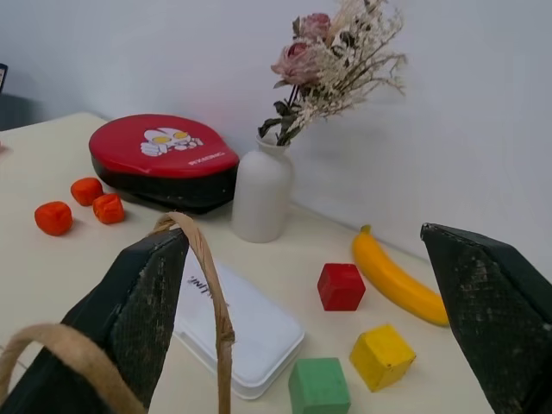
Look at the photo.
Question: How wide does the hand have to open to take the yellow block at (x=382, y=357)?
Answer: About 2.2 inches across.

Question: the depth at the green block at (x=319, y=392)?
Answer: The green block at (x=319, y=392) sits about 11.0 inches away.

